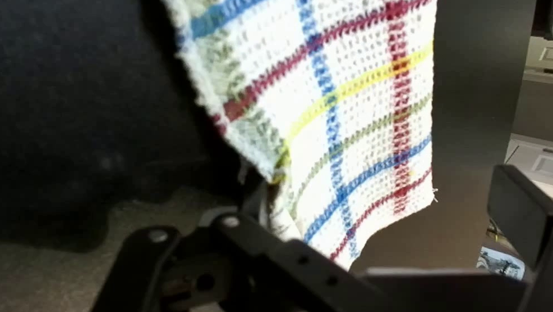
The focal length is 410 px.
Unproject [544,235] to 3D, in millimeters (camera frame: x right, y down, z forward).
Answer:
(82, 24, 122)

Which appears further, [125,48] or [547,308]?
[125,48]

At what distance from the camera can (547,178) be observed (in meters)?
2.160

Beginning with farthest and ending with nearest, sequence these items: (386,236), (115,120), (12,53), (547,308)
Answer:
(386,236), (115,120), (12,53), (547,308)

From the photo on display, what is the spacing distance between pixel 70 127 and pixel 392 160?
145mm

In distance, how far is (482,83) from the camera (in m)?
0.391

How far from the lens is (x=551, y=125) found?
2932mm

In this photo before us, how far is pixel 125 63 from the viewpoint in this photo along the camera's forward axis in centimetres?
11.6

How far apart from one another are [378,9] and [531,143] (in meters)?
2.991

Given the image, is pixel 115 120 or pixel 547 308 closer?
pixel 547 308

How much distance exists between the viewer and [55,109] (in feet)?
0.347

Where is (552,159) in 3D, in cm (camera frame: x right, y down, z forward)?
(168.0, 2.1, 239.8)

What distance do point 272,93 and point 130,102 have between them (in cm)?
4.6

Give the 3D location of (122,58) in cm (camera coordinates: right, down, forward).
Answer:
(-4.2, -2.7, 11.5)

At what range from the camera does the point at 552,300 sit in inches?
2.94

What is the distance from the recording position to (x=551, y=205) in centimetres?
12.3

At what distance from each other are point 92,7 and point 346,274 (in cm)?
9.0

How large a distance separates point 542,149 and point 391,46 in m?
2.910

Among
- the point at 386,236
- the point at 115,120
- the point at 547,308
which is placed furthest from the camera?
the point at 386,236

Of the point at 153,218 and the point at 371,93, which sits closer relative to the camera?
the point at 153,218

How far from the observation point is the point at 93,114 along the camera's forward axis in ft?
0.372

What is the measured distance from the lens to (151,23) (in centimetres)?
11.9

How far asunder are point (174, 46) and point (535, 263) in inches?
5.17
